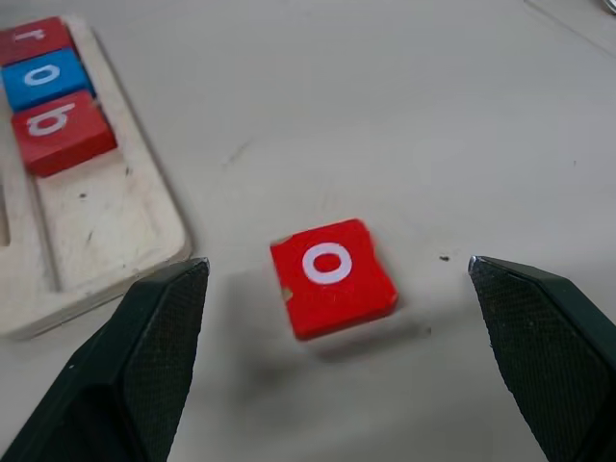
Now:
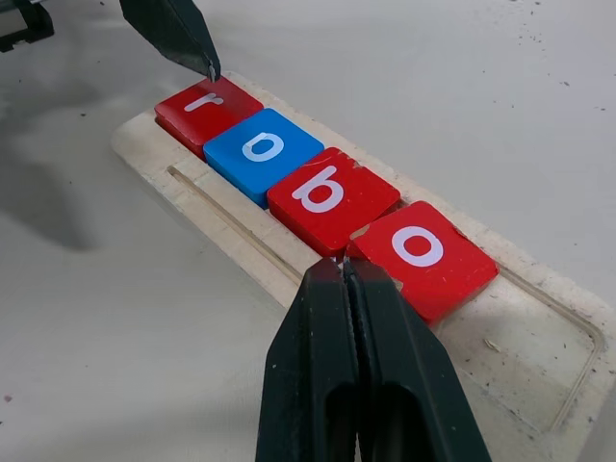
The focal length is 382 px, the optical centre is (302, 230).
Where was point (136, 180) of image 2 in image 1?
out of view
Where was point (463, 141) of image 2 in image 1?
[196, 52]
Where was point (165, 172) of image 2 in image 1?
out of view
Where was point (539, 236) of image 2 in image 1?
[237, 98]
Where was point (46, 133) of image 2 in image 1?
out of view
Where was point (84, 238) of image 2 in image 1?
out of view
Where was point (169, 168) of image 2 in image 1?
out of view
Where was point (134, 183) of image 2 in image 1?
out of view
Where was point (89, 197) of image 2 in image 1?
out of view
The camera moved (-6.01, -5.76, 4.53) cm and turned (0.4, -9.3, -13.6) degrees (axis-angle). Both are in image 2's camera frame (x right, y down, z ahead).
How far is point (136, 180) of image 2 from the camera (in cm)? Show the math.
Same point in image 1: out of view, so can't triangulate
Depth ≈ 13.7 cm
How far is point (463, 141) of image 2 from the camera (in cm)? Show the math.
Same point in image 1: (196, 52)
Lens distortion: small
With the camera's turn undone = (196, 52) rotated by (-0.4, 9.3, 13.6) degrees = (303, 47)
Disparity in x = 303 − 463 = -160 px
Pixels from centre = 303 − 302 = 1 px
Depth = (focal length × move right − pixels from centre × move ahead) / disparity = (382 × (-6.01) − 1 × 4.53) / (-160) = (-2295.82 − 4.53) / (-160) = -2300.35 / (-160) = 14.4 cm
